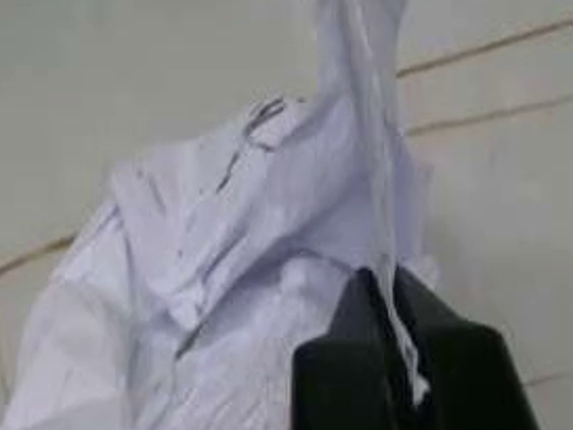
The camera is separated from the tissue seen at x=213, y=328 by 16.1 cm.
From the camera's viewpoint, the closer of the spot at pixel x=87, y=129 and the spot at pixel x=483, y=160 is the spot at pixel x=483, y=160.
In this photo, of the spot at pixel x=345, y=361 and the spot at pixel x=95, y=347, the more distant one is the spot at pixel x=95, y=347.
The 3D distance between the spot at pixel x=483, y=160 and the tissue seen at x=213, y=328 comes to 9.1 cm.
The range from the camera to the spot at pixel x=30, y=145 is 28.7 cm.
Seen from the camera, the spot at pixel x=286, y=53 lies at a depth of 27.3 cm.
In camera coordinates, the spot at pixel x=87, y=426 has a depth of 15.2 cm.
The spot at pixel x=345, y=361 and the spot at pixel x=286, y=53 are 17.4 cm apart.
